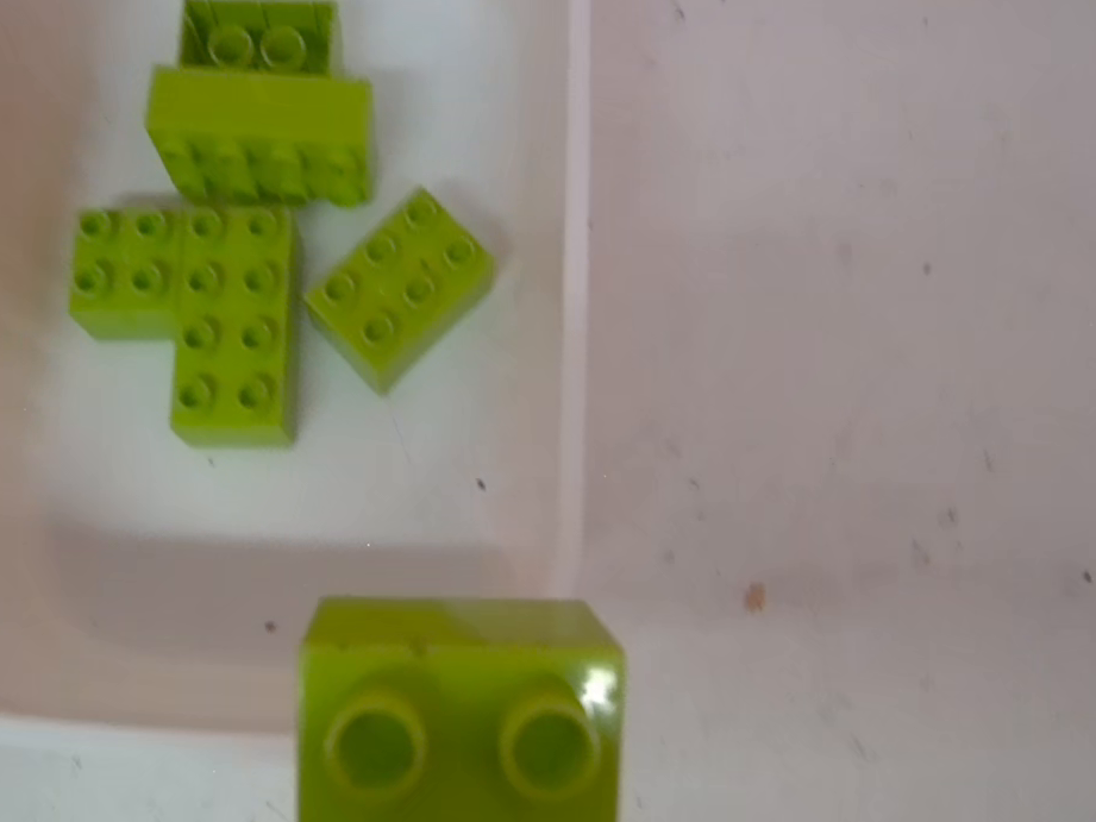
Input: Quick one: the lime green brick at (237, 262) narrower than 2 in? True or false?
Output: true
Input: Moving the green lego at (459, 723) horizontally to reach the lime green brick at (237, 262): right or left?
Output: left
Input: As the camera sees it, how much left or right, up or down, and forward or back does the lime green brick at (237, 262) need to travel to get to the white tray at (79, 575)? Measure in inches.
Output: 1.8 in left, 3.3 in down, 0.0 in forward
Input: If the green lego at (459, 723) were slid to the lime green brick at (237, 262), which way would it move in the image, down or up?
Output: up
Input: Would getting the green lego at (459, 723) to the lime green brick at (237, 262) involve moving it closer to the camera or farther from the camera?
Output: farther
